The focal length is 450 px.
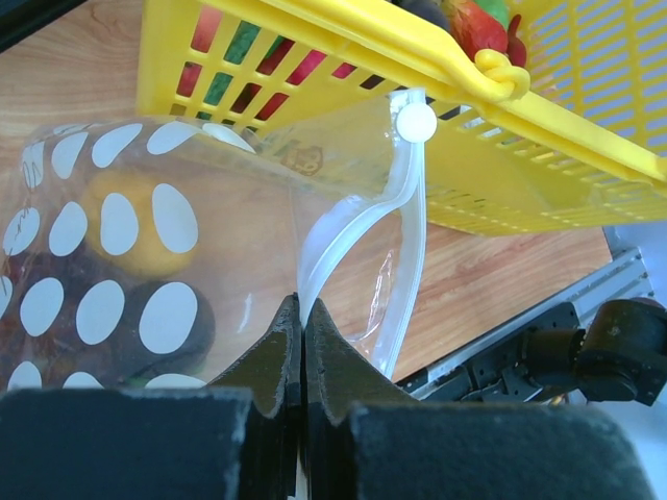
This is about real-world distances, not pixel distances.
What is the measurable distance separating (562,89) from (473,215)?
0.20 m

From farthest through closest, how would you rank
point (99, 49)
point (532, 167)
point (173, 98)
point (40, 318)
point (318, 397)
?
point (99, 49) > point (532, 167) > point (173, 98) > point (40, 318) > point (318, 397)

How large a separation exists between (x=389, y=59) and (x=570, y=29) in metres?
0.41

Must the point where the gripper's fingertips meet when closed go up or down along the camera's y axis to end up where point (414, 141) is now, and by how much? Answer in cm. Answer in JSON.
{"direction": "up", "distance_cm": 6.0}

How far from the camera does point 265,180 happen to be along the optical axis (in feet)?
0.62

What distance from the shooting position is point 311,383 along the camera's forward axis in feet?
0.27

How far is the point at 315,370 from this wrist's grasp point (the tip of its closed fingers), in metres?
0.06

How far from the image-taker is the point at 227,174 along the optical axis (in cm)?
19.2

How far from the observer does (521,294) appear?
0.55m

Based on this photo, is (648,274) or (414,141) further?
(648,274)

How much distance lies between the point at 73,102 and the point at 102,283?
19.9cm

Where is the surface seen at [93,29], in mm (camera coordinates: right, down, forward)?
(-185, -170, 335)

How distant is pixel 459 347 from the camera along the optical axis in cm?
48.4

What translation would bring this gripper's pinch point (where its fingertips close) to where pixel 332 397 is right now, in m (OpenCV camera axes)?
(0.010, 0.005, -0.076)

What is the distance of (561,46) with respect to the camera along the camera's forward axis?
49.4cm

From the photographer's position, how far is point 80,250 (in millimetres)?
200

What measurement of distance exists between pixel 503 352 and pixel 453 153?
0.32 meters

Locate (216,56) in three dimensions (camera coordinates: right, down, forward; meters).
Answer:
(-0.052, -0.085, 0.195)

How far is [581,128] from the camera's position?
0.22 m

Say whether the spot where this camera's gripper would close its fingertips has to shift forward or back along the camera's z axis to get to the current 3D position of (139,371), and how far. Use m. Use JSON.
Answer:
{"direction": "forward", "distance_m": 0.028}

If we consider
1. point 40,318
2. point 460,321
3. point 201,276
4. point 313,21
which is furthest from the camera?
point 460,321

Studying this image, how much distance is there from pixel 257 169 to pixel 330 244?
71 mm

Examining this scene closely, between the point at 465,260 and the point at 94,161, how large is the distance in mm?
396

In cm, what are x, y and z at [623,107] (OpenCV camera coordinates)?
(26.9, -13.2, 43.2)

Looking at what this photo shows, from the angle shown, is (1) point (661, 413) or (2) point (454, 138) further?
(1) point (661, 413)

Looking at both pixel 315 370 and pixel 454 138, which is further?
pixel 454 138

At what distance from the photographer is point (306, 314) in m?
0.12
